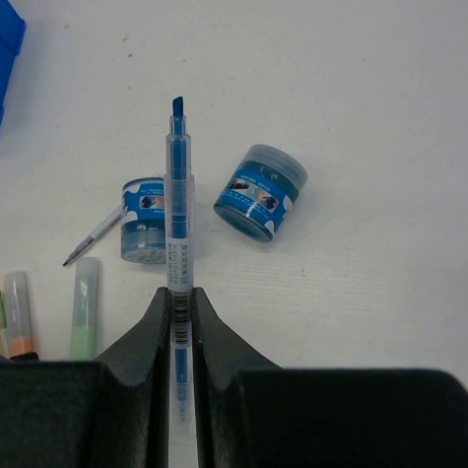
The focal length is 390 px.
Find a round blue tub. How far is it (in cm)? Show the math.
Pixel: (259, 192)
Endpoints: (238, 229), (285, 153)
Size in the image = sqrt((285 - 238)^2 + (229 - 153)^2) = 89 px
Real size: about 8.2 cm
Distance from the camera = focal length * real size / size in the image = 390 * 8.2 / 89 = 35.9 cm
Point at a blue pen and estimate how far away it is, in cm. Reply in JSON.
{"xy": [178, 227], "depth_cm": 12.8}
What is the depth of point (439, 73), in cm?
39.9
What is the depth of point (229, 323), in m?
0.38
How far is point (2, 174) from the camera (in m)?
0.47
